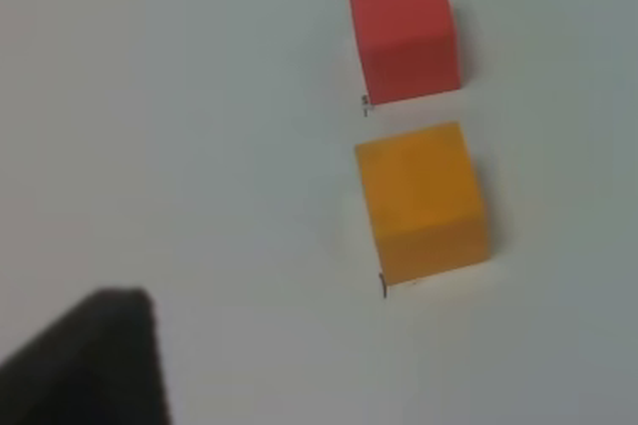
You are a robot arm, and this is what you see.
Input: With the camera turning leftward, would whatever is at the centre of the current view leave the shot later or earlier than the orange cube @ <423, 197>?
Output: later
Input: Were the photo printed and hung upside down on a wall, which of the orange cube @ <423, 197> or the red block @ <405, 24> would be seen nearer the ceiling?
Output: the orange cube
